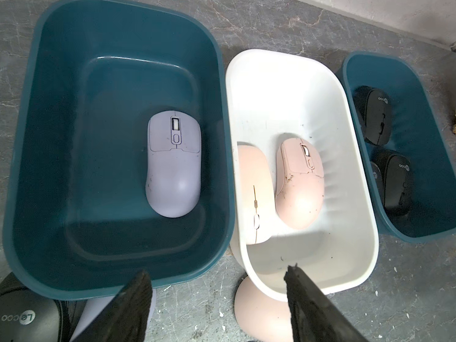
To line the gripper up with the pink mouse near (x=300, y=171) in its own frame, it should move 0.10 m right and 0.03 m down.
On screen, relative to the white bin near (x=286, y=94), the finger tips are lower.
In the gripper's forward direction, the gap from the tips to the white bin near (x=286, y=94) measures 0.25 m.
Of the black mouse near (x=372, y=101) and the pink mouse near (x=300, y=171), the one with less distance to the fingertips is the pink mouse.
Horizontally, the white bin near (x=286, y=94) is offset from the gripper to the right.
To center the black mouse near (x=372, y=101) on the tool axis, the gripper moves 0.24 m right and 0.03 m up.
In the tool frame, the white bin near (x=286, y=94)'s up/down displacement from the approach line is 0.04 m up.
